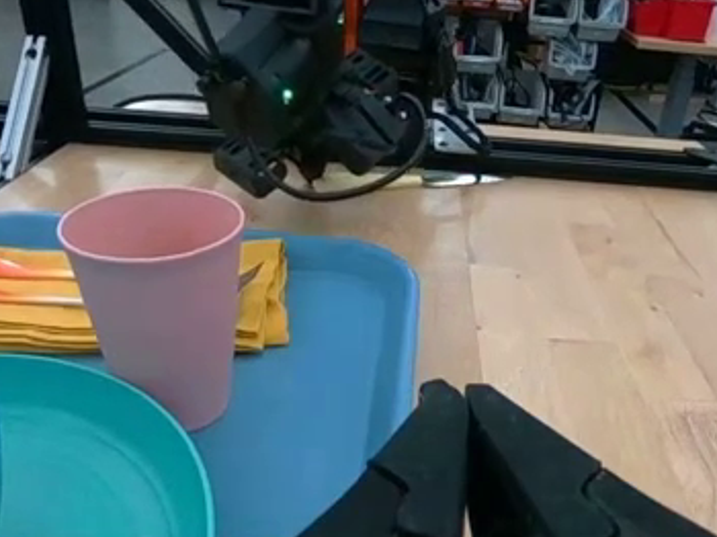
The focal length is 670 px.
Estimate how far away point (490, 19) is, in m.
2.240
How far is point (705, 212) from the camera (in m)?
0.656
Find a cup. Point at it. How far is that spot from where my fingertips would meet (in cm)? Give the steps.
Where the fingertips would meet: at (458, 411), depth ≈ 10.9 cm
Cup: at (152, 238), depth ≈ 35.3 cm
Ahead = object depth - fingertip depth = 35.3 - 10.9 = 24.4 cm
Right of the fingertips ≈ -13.8 cm
Down from the fingertips ≈ -5.0 cm
Distance = √(ahead² + right² + down²) = √(24.4² + (-13.8)² + (-5.0)²) = 28.5 cm
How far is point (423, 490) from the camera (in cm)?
6.8
